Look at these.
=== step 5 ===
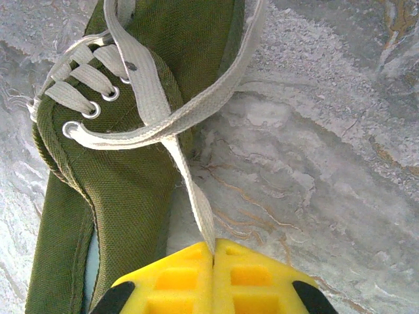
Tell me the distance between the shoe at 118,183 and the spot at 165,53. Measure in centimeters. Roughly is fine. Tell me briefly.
The distance is about 7 cm.
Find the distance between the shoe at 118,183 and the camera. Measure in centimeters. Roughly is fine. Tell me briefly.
Depth: 11 cm.
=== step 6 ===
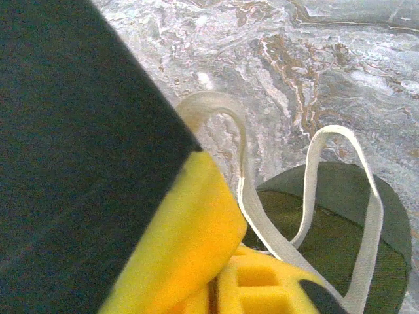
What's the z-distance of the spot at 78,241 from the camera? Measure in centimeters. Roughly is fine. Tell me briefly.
Its depth is about 3 cm.
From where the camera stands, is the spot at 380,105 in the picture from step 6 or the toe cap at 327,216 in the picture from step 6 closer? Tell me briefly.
I'd say the toe cap at 327,216 in the picture from step 6.
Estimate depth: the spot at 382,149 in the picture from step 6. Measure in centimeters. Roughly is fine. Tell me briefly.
19 cm, roughly.
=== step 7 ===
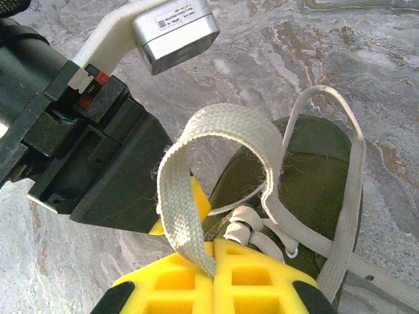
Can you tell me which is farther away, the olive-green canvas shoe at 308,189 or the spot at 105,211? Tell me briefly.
I'd go with the olive-green canvas shoe at 308,189.
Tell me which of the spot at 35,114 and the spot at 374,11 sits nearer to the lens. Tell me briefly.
That would be the spot at 35,114.
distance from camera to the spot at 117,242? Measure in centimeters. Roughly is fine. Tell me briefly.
23 cm, roughly.
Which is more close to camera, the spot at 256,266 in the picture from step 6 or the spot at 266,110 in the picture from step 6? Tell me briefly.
That would be the spot at 256,266 in the picture from step 6.
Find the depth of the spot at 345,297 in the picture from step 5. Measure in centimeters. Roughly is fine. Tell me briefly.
It's 13 cm away.
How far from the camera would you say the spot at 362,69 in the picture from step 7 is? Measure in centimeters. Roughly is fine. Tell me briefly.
Roughly 24 cm.
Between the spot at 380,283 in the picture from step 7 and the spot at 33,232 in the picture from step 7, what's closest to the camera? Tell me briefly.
It's the spot at 380,283 in the picture from step 7.
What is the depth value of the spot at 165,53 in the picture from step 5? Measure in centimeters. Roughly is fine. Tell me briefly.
It's about 12 cm away.
